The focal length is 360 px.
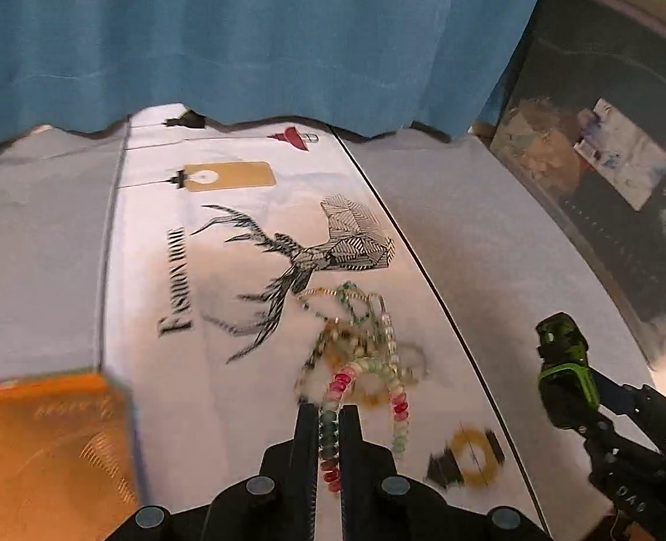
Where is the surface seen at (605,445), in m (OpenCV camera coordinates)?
(0.152, 0.089, 0.138)

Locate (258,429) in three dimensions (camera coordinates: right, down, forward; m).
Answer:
(-0.053, 0.111, 0.233)

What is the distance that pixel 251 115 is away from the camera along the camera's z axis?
470 mm

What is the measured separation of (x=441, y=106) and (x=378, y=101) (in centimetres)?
15.8

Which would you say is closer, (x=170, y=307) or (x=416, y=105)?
(x=170, y=307)

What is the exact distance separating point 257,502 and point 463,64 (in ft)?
2.11

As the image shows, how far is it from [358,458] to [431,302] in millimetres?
288

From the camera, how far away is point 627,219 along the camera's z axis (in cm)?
42.0

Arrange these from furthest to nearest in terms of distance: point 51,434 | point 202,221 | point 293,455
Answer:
point 202,221 → point 51,434 → point 293,455

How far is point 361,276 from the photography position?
0.36 m

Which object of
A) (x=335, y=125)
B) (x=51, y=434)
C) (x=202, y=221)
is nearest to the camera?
(x=51, y=434)

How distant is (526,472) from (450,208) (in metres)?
0.35

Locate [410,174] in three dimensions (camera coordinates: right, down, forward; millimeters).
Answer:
(115, -147, 524)

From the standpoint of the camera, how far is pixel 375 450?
0.09 meters

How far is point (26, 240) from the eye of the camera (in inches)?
11.41

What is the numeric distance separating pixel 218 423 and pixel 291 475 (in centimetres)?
18.3

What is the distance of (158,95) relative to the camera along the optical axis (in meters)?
0.46

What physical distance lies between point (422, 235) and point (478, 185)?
0.709 feet

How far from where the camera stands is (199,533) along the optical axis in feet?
0.17

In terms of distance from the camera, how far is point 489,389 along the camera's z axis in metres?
0.30

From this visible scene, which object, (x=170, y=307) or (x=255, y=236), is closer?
(x=170, y=307)

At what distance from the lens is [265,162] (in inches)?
17.97

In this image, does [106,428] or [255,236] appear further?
[255,236]
